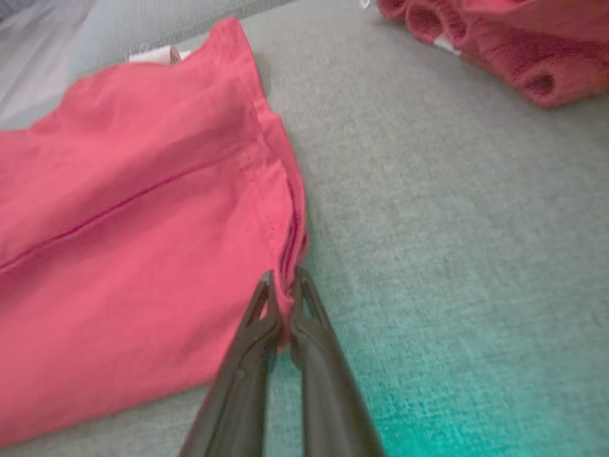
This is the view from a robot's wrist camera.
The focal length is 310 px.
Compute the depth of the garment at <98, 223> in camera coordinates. 4.8 inches
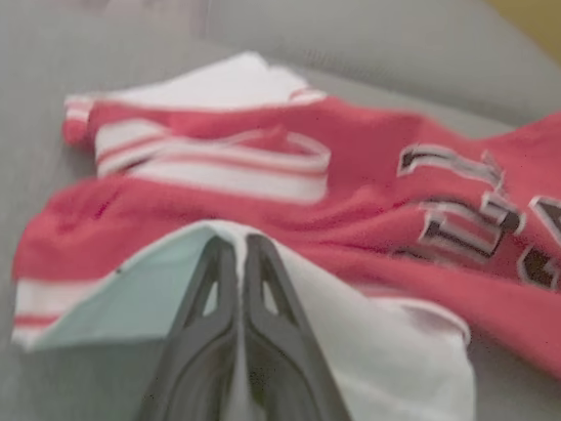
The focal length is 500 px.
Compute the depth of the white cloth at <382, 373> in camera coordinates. 5.2 inches
